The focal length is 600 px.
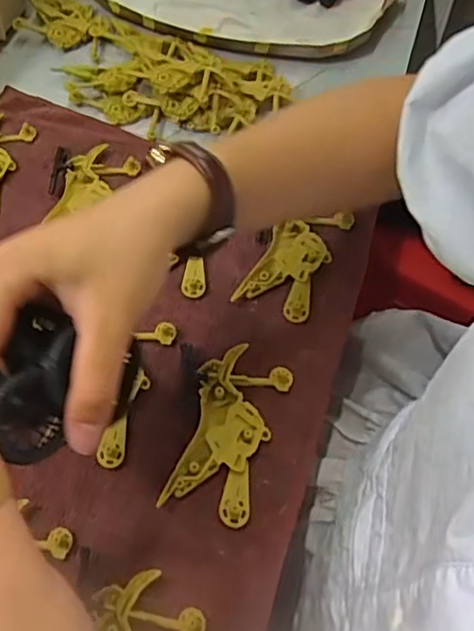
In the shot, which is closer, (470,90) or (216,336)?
(470,90)

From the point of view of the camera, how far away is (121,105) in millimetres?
490

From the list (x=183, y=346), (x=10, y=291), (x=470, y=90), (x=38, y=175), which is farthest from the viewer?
(x=38, y=175)

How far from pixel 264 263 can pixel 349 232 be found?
6.9cm

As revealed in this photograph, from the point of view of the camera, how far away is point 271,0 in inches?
22.48

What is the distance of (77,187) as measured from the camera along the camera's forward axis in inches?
17.58

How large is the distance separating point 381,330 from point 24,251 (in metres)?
0.38

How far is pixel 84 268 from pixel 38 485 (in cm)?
17.0

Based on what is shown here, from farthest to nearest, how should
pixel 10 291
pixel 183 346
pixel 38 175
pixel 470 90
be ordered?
pixel 38 175, pixel 183 346, pixel 470 90, pixel 10 291

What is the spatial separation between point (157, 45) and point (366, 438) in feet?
1.21

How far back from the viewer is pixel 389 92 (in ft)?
1.15

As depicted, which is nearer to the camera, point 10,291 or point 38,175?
point 10,291

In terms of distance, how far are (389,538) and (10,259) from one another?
9.09 inches

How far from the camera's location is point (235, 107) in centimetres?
48.3

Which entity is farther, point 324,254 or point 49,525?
point 324,254

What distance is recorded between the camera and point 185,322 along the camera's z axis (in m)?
0.41

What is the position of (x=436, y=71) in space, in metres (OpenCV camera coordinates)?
(0.100, -0.127, 0.318)

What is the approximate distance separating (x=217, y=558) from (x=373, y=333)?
25.7 centimetres

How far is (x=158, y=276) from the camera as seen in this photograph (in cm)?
25.4

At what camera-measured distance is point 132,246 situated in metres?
0.25

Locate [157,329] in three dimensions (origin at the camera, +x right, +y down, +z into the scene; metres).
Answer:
(-0.054, 0.008, 0.400)

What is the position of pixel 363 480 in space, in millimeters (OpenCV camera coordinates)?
(68, 92, 382)

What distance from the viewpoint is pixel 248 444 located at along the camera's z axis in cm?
37.3
